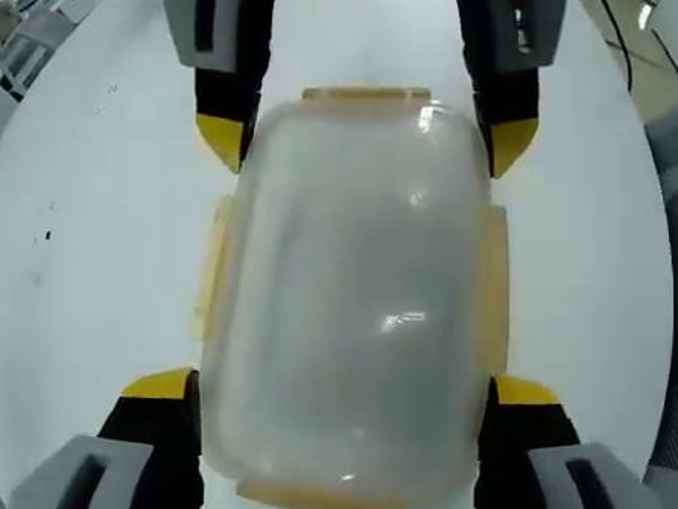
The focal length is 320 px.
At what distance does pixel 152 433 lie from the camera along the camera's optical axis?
6.4 centimetres

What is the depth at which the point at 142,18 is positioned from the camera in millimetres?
377

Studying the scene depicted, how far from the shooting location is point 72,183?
270 mm

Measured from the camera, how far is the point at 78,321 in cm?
21.6

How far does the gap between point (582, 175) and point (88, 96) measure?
1.956ft

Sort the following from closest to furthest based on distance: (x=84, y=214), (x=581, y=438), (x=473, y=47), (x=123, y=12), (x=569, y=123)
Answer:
(x=473, y=47) < (x=581, y=438) < (x=569, y=123) < (x=84, y=214) < (x=123, y=12)

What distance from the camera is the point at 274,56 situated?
0.851ft

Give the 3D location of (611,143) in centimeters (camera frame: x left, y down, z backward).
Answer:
(-22.5, -8.5, -18.1)

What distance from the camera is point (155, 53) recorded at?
0.312 m

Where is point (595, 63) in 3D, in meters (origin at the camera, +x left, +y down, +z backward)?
(-0.265, -0.189, -0.205)

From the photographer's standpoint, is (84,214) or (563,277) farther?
(84,214)

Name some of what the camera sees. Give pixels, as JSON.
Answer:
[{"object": "clear plastic food container", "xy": [345, 307]}]

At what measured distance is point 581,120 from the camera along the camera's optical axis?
0.626 ft

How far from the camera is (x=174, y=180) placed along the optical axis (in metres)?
0.235

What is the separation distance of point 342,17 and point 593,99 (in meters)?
0.260

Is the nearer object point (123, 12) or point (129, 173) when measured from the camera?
point (129, 173)

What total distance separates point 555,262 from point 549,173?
2.52 inches

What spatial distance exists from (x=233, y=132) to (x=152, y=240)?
0.505ft
